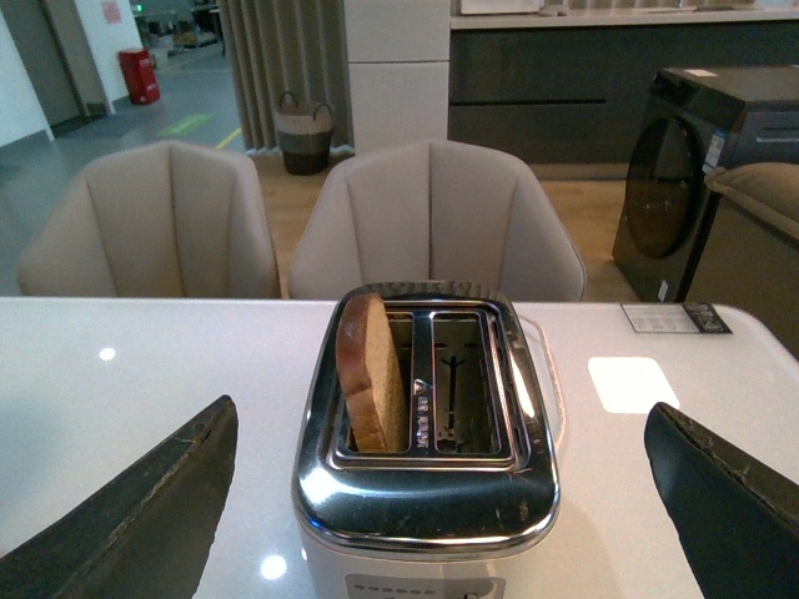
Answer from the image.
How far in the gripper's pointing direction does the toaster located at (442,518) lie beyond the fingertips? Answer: 86 millimetres.
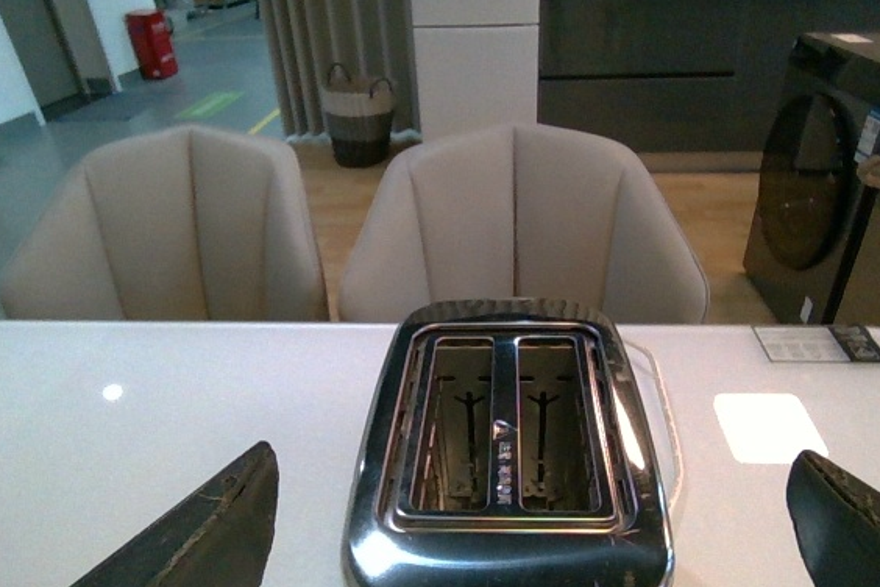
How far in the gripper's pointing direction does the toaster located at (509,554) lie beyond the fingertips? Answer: 105 millimetres.
